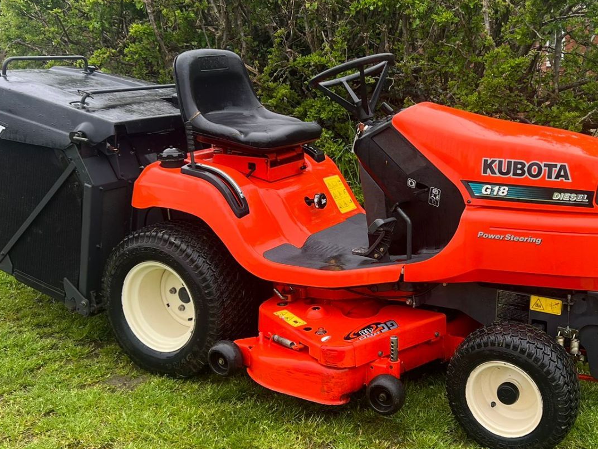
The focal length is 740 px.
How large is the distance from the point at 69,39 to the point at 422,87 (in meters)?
3.88

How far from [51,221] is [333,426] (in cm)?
186

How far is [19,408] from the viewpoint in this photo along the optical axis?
11.8 ft

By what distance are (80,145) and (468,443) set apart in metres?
2.34

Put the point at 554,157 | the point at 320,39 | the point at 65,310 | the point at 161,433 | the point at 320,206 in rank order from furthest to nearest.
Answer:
the point at 320,39 → the point at 65,310 → the point at 320,206 → the point at 161,433 → the point at 554,157

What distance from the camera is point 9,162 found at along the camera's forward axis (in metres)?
4.16

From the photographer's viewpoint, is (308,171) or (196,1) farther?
(196,1)

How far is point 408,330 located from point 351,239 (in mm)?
607

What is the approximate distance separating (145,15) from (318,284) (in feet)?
14.5

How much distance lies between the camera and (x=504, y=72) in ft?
15.6

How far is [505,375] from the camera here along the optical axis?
2.95 metres

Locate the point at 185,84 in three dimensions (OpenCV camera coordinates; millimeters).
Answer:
(-558, -699, 3762)

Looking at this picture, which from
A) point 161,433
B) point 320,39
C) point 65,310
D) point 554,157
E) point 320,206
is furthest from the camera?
point 320,39

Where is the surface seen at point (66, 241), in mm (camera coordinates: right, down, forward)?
(-1193, 85, 4016)

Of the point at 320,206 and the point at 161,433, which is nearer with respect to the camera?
the point at 161,433

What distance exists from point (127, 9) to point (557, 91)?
158 inches

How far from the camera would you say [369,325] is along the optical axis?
3.24 m

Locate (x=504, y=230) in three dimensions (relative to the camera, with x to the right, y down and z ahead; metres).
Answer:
(0.79, 0.02, 2.80)

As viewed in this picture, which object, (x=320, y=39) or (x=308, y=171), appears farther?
(x=320, y=39)

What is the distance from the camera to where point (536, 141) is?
2824 millimetres

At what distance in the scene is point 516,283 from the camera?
9.50 feet

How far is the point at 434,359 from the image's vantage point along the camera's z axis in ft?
11.1

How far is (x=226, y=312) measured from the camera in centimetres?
360
